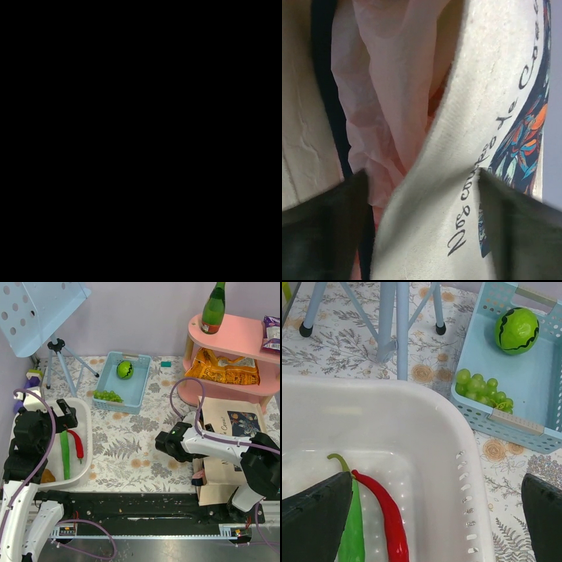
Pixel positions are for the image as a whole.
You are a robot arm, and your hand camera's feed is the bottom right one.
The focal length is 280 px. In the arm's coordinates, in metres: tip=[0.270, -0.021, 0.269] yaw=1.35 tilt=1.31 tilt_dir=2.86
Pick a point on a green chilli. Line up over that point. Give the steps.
Green chilli: at (352, 558)
Spot straight below the gripper: (396, 533)
Error right in the image ~ -0.050 m
Error up in the image ~ -0.030 m
Image right, in the arm's axes = (cos(yaw), sin(yaw)) = (cos(1.35), sin(1.35)) = (0.219, 0.976)
Image up, in the arm's axes = (-sin(yaw), cos(yaw)) = (-0.976, 0.219)
Move = error right * image right + error up * image up = -0.050 * (0.219, 0.976) + (-0.030) * (-0.976, 0.219) = (0.018, -0.055) m
New position = tip + move = (0.270, -0.021) + (0.018, -0.055) = (0.288, -0.076) m
Length of the move = sqrt(0.018**2 + (-0.055)**2) = 0.058 m
Lined up before moving (within 0.02 m)? 0.058 >= 0.02, so no
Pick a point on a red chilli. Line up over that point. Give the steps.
Red chilli: at (388, 525)
Spot straight below the gripper: (396, 533)
Error right in the image ~ -0.010 m
Error up in the image ~ 0.010 m
Image right, in the arm's axes = (cos(yaw), sin(yaw)) = (cos(1.35), sin(1.35)) = (0.219, 0.976)
Image up, in the arm's axes = (-sin(yaw), cos(yaw)) = (-0.976, 0.219)
Move = error right * image right + error up * image up = -0.010 * (0.219, 0.976) + 0.010 * (-0.976, 0.219) = (-0.012, -0.008) m
New position = tip + move = (0.270, -0.021) + (-0.012, -0.008) = (0.258, -0.029) m
Length of the move = sqrt((-0.012)**2 + (-0.008)**2) = 0.014 m
Lined up before moving (within 0.02 m)? 0.014 < 0.02, so yes
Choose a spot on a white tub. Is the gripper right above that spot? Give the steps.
White tub: at (355, 394)
Spot straight below the gripper: (396, 533)
Error right in the image ~ -0.062 m
Error up in the image ~ 0.133 m
Image right, in the arm's axes = (cos(yaw), sin(yaw)) = (cos(1.35), sin(1.35)) = (0.219, 0.976)
Image up, in the arm's axes = (-sin(yaw), cos(yaw)) = (-0.976, 0.219)
Move = error right * image right + error up * image up = -0.062 * (0.219, 0.976) + 0.133 * (-0.976, 0.219) = (-0.143, -0.031) m
New position = tip + move = (0.270, -0.021) + (-0.143, -0.031) = (0.127, -0.052) m
Length of the move = sqrt((-0.143)**2 + (-0.031)**2) = 0.146 m
Lined up (within 0.02 m)? 0.146 >= 0.02, so no
